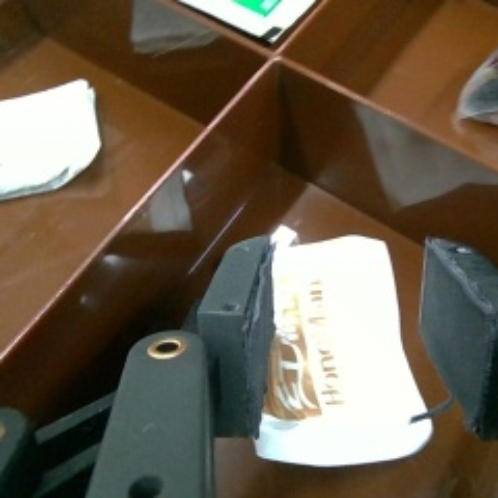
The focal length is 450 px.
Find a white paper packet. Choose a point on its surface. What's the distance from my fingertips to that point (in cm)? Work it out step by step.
Where the fingertips would meet: at (347, 279), depth ≈ 11.4 cm
White paper packet: at (343, 399), depth ≈ 12.0 cm
Ahead = object depth - fingertip depth = 12.0 - 11.4 = 0.6 cm
Right of the fingertips ≈ -0.1 cm
Down from the fingertips ≈ 3.2 cm
Straight-line distance = √(ahead² + right² + down²) = √(0.6² + (-0.1)² + 3.2²) = 3.3 cm
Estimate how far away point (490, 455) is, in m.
0.125
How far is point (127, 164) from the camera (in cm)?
15.8
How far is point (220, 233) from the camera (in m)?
0.144
